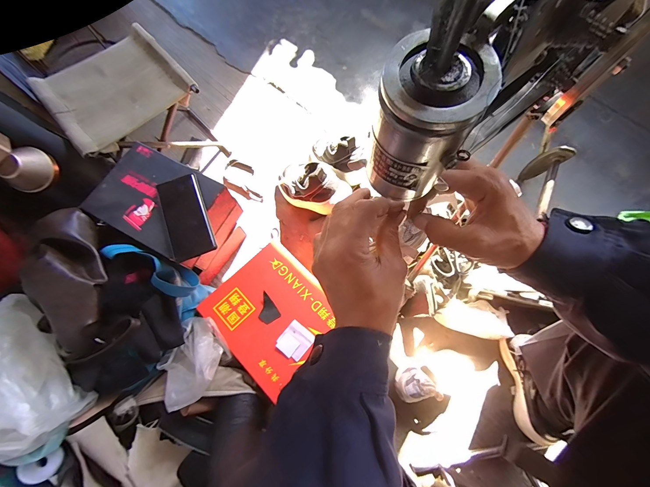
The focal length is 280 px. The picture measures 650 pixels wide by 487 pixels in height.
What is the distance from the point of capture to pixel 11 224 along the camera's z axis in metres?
0.558

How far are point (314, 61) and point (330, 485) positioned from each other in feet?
3.350

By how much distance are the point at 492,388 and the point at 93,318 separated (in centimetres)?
78.8

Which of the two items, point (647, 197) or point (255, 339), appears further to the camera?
point (647, 197)

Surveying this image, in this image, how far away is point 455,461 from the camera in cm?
57.5

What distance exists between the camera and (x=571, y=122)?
0.851 metres

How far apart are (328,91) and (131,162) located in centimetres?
59.1

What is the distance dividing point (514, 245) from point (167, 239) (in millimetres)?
514

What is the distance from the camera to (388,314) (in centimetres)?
24.8

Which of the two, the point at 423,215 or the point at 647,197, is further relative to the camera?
the point at 647,197

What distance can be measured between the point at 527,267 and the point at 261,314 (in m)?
0.466

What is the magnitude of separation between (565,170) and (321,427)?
0.968 metres

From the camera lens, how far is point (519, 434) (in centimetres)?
59.9

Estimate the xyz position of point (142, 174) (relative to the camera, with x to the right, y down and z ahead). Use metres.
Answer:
(-0.350, -0.132, 0.542)

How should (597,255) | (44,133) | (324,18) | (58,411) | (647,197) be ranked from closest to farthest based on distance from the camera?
(597,255)
(58,411)
(44,133)
(647,197)
(324,18)

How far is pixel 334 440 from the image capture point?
0.664 ft

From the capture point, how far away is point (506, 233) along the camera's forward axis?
0.239 metres

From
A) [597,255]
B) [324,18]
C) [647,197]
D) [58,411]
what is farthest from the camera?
[324,18]

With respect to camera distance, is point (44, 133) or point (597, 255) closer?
point (597, 255)

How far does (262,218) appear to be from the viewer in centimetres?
76.6

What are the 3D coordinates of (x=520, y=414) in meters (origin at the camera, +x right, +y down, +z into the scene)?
(0.412, 0.362, 0.596)

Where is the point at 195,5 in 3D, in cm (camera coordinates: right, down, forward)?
(-43.0, -78.8, 93.8)

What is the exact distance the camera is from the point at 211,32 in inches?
35.98
